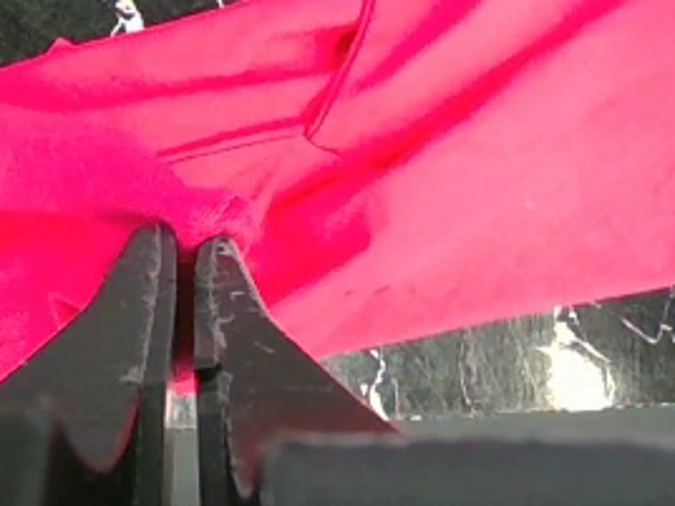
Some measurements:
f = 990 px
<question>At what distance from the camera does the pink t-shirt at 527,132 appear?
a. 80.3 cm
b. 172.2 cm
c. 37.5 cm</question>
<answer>c</answer>
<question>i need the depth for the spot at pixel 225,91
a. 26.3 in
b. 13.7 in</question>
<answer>b</answer>
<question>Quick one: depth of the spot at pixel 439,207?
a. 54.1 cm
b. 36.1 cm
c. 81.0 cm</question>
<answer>b</answer>
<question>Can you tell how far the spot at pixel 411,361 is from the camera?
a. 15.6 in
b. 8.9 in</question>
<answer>a</answer>
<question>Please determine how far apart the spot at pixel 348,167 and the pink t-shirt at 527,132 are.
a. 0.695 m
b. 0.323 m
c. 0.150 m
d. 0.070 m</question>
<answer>d</answer>
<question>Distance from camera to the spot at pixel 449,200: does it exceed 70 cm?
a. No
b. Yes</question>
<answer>a</answer>
